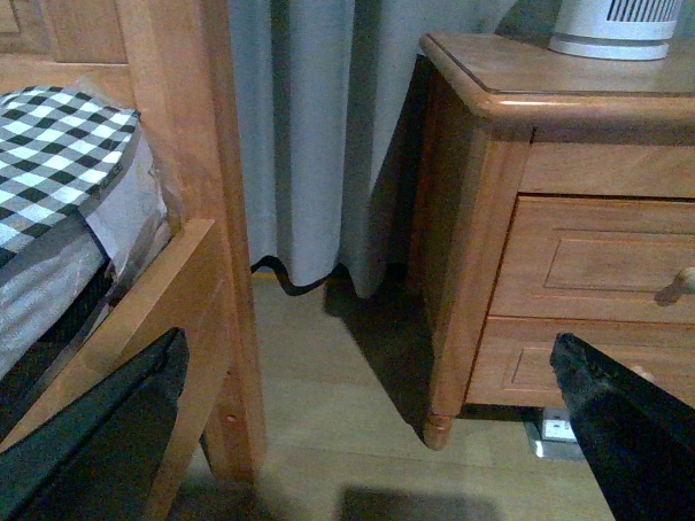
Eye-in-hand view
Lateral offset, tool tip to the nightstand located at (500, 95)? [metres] For the fingers to line up with the nightstand located at (500, 95), the hand should shift 0.127 metres to the right.
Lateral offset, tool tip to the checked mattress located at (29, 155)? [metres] For the fingers to line up with the checked mattress located at (29, 155), the hand should shift 0.179 metres to the left.
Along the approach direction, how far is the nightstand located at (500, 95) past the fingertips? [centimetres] Only counting the approach direction, the nightstand located at (500, 95) is forward of the fingertip plane by 29.3 centimetres.
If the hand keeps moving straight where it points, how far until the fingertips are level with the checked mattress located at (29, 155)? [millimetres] Looking down the gripper's axis, the fingertips are behind the checked mattress located at (29, 155) by 175 millimetres.
